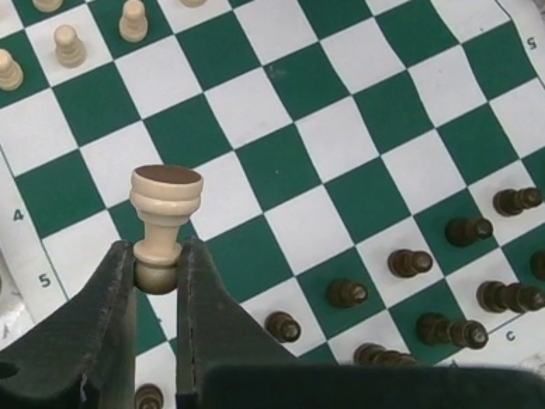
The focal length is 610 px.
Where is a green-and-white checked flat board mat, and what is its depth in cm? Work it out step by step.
Position in the image: (298, 99)
Edges: (2, 252), (544, 31)
Size in the image = sqrt((544 - 2)**2 + (252 - 31)**2) = 585 px
Real size ~ 33.3 cm
Distance = focal length * real size / size in the image = 610 * 33.3 / 585 = 34.7 cm
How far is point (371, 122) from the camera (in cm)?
33.9
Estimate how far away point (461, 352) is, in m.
0.32
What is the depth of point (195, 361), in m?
0.08
